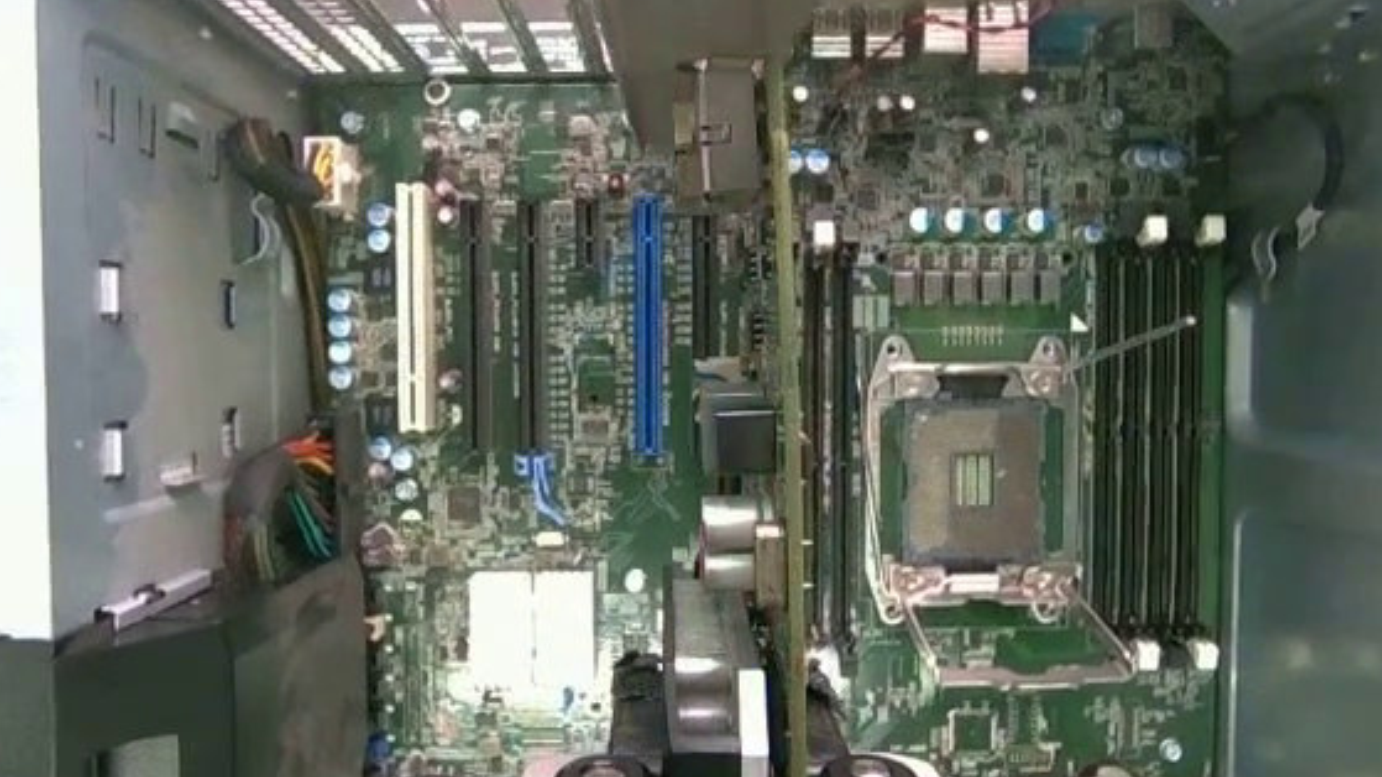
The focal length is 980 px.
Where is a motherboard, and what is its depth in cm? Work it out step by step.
Position in the image: (555, 347)
Edge pixels: (364, 413), (1217, 420)
Size in pixels = √((1217 − 364)² + (420 − 413)²) = 853 px
True size ≈ 30.5 cm
Depth = focal length × true size / size in pixels = 980 × 30.5 / 853 = 35.0 cm
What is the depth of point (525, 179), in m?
0.347
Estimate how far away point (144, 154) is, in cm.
24.6
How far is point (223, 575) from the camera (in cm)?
28.0
